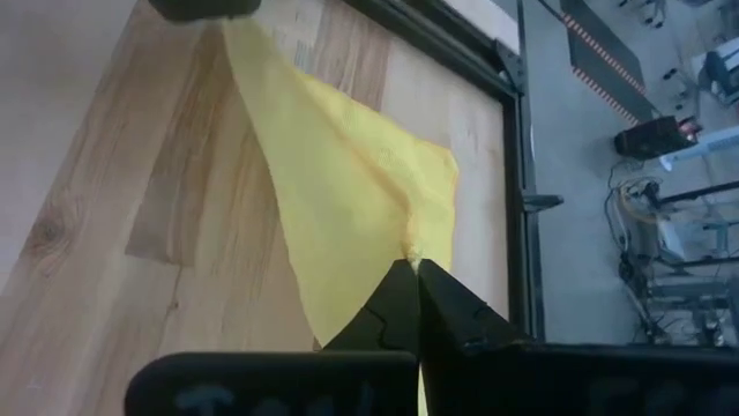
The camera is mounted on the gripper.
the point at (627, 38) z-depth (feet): 13
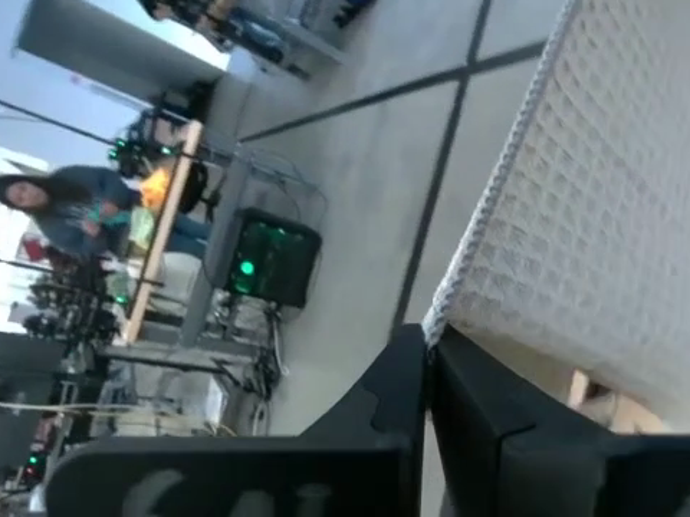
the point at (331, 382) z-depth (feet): 8
